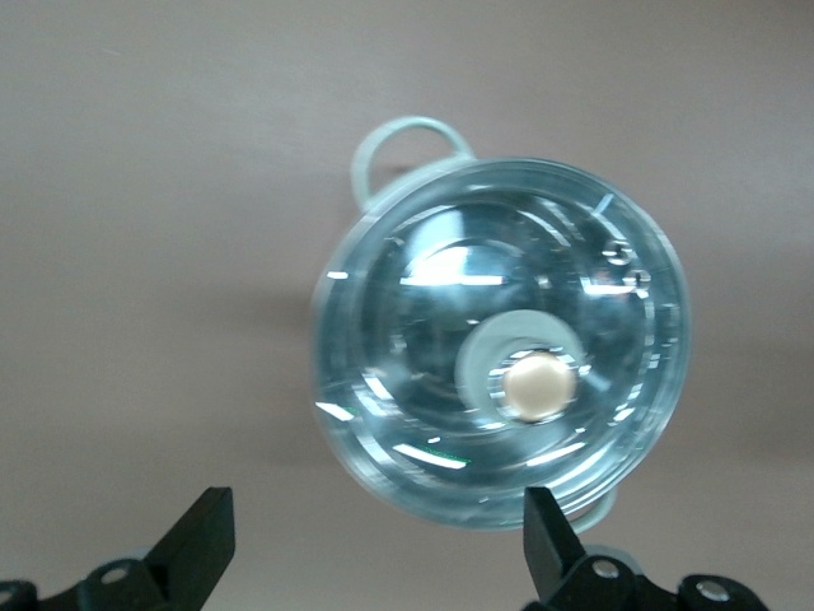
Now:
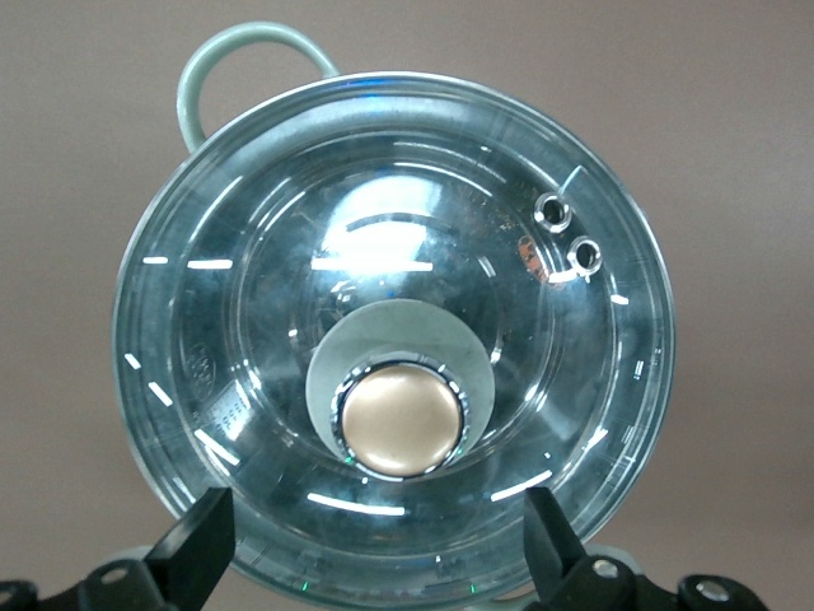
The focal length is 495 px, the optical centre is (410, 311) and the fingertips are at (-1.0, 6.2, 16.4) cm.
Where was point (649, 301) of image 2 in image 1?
[671, 295]
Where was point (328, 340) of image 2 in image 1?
[481, 337]
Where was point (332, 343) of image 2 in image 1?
[484, 339]
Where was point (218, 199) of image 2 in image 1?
[387, 237]
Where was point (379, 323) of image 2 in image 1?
[511, 326]
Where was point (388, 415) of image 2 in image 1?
[536, 383]
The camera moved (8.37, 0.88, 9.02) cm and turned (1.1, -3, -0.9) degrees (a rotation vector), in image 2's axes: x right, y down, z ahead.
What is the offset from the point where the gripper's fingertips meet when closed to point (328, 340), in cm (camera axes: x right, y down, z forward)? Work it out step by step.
Match in image 1: (481, 337)
Lens distortion: small
Without the rotation = (481, 337) rotated by (-1.1, 3, 0.9) degrees = (507, 348)
Disparity in x = 507 - 328 = 179 px
Pixels from centre = 507 - 410 = 97 px
Depth = (focal length * move right - pixels from centre * move ahead) / disparity = (495 * 8.37 - 97 * 9.02) / 179 = (4143.15 - 874.94) / 179 = 3268.21 / 179 = 18.3 cm
Right of the camera = (x - centre x) * depth / focal length = (328 - 410) * 18.3 / 495 = -3.0 cm
Down from the camera = (y - centre y) * depth / focal length = (340 - 311) * 18.3 / 495 = 1.1 cm
From the fingertips = (right, down, depth) - fingertips = (-3.0, 1.1, 18.3) - (-1.0, 6.2, 16.4) = (-2.0, -5.1, 1.9) cm
Would the fingertips close on that exact spot? no
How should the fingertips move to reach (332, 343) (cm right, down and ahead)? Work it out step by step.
Match in image 1: (484, 339)
Lens distortion: small
Without the rotation = (484, 339) rotated by (-1.1, 3, 0.9) degrees = (510, 350)
Disparity in x = 510 - 332 = 178 px
Pixels from centre = 510 - 410 = 100 px
Depth = (focal length * move right - pixels from centre * move ahead) / disparity = (495 * 8.37 - 100 * 9.02) / 178 = (4143.15 - 902) / 178 = 3241.15 / 178 = 18.2 cm
Right of the camera = (x - centre x) * depth / focal length = (332 - 410) * 18.2 / 495 = -2.9 cm
Down from the camera = (y - centre y) * depth / focal length = (343 - 311) * 18.2 / 495 = 1.2 cm
From the fingertips = (right, down, depth) - fingertips = (-2.9, 1.2, 18.2) - (-1.0, 6.2, 16.4) = (-1.9, -5.0, 1.8) cm
Would the fingertips close on that exact spot? no
